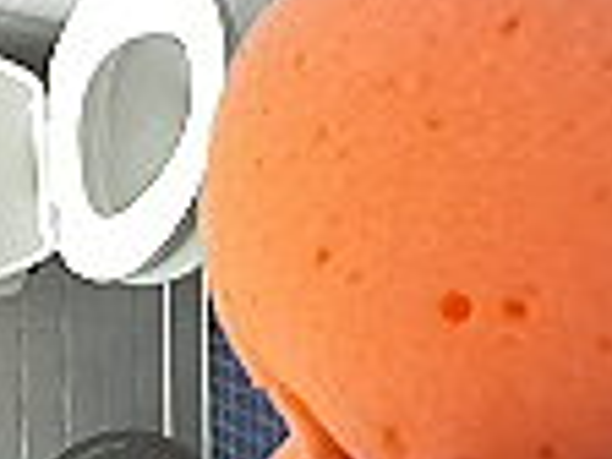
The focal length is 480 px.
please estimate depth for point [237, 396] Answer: The camera is 113.1 centimeters from point [237, 396].
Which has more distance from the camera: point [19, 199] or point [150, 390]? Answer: I think point [150, 390].
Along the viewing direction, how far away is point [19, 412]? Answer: Maybe 94.4 centimeters.
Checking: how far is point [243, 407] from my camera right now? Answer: It's about 111.7 centimeters away.
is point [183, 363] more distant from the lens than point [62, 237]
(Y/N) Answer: Y
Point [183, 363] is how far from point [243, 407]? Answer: Somewhere around 20.1 centimeters.
